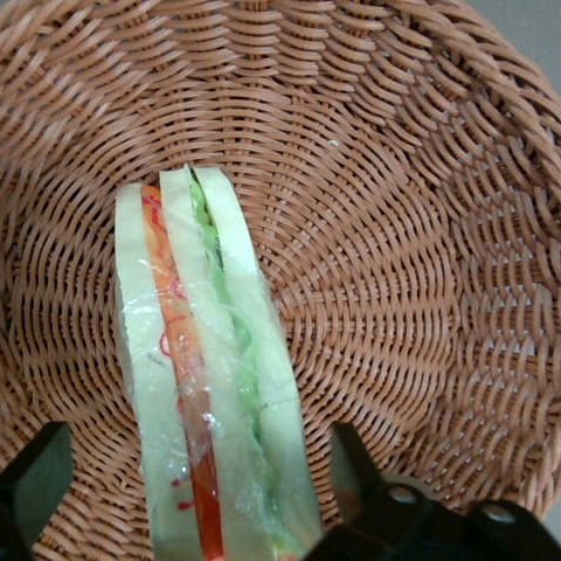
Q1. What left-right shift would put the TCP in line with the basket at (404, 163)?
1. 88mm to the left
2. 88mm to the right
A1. 2

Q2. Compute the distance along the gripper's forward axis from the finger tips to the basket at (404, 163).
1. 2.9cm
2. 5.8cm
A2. 2

